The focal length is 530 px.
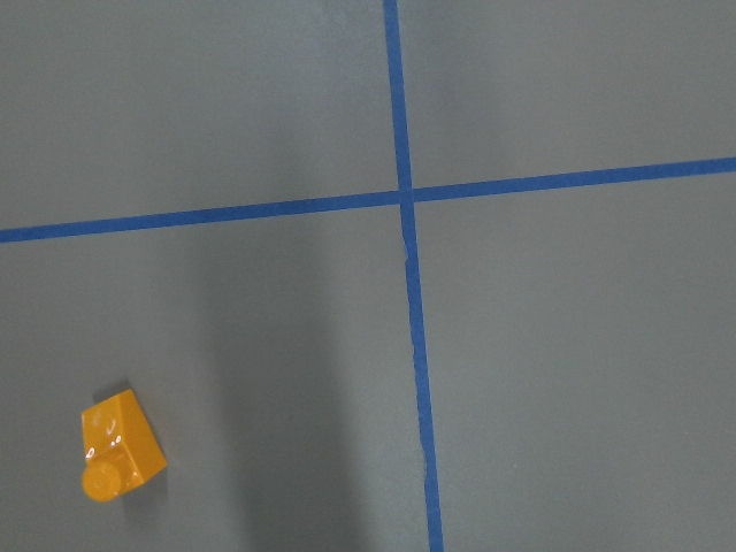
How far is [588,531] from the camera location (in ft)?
1.237

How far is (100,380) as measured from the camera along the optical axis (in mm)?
396

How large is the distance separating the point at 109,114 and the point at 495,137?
0.282 metres

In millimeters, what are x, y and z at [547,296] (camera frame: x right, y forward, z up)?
(127, 377, -16)

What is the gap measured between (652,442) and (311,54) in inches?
14.50

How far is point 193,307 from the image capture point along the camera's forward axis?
391mm

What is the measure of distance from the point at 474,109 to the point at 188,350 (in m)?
0.271

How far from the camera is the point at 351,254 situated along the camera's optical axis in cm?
38.4

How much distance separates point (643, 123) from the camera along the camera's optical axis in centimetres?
37.2

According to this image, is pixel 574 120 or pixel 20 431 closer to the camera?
pixel 574 120

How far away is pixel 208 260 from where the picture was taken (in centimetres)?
39.0

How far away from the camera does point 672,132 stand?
0.371m

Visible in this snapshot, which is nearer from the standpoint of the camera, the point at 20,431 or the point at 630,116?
the point at 630,116

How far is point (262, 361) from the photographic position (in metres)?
0.389

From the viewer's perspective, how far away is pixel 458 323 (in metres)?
0.381

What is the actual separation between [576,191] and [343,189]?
165mm

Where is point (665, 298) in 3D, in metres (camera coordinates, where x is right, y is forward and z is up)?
(0.208, 0.373, -0.017)

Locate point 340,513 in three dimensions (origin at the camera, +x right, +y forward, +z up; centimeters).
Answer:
(-2.1, 38.7, -17.4)

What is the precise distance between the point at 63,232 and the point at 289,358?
0.193m

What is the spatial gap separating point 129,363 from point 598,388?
1.118 feet
